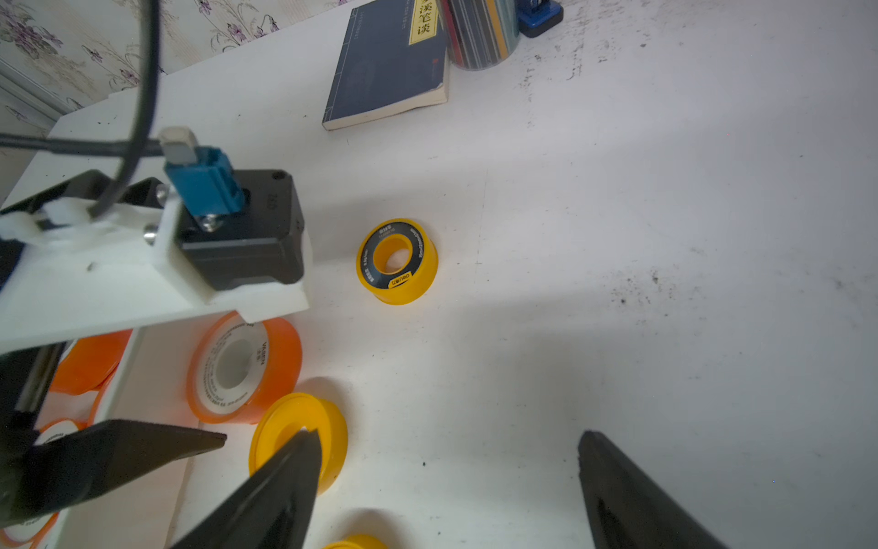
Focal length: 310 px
Operator check: the dark-labelled yellow roll at (397, 260) left or right of TCP?
Answer: Left
What's the left-right and up-down distance between where the gripper is pointing and the blue book at (387, 67)?
Answer: 58 mm to the left, 123 mm up
Would moving the gripper 200 mm in its pointing direction leave it still before the blue book at (387, 67)?
Answer: Yes
Is the dark-labelled yellow roll at (397, 260) still farther away than 200 mm along the line the tool tip is pointing?
Answer: No
